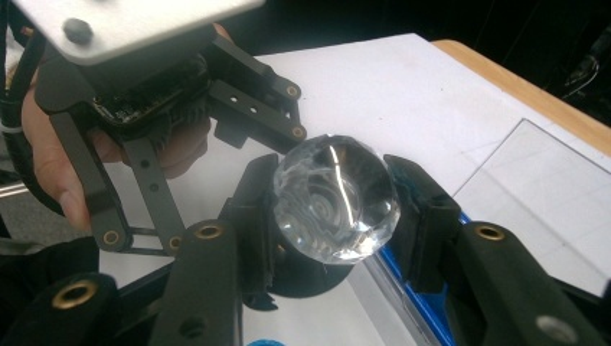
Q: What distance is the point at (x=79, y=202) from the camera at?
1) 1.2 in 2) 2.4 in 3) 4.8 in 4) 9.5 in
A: 3
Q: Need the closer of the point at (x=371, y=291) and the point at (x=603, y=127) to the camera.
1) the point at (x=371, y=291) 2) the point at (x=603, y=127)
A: 1
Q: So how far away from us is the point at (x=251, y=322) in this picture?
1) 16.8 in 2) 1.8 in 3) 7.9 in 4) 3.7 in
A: 3
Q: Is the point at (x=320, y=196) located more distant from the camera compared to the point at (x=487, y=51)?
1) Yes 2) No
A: 2
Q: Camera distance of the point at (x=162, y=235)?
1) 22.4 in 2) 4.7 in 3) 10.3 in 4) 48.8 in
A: 2
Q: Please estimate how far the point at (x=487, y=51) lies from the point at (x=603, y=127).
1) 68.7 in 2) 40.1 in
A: 2
